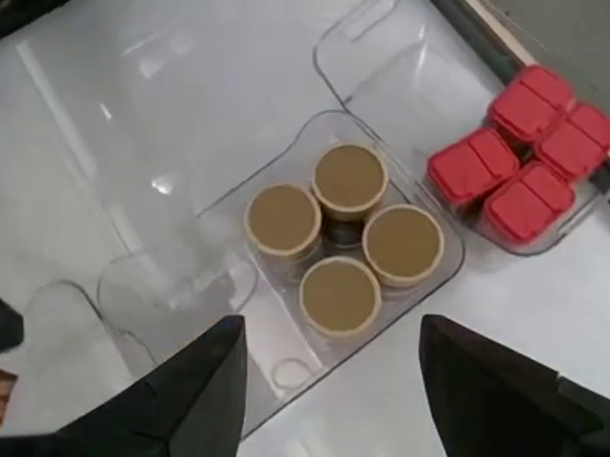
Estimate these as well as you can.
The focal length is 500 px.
Side of the smaller tray at (156, 317) with respect to the end effector: left or right?
left
Please report the distance between the lens and the smaller tray at (156, 317). (in m) Just the number.
0.486
